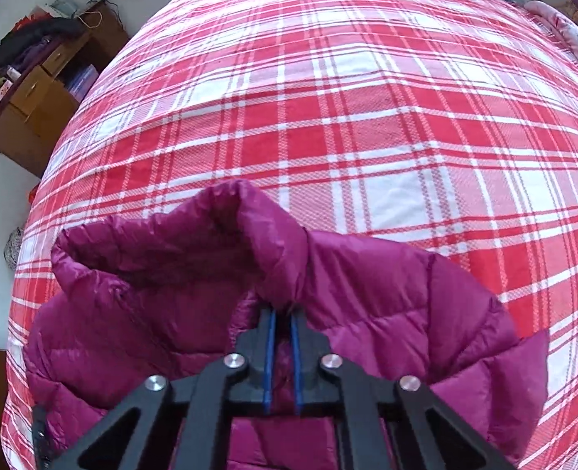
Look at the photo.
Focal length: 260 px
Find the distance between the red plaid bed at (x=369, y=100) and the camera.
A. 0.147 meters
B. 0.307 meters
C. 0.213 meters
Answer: C
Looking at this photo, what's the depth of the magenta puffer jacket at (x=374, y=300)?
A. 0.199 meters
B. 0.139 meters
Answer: B
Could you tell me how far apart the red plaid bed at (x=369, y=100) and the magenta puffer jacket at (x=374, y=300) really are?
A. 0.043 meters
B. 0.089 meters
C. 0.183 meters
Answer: C
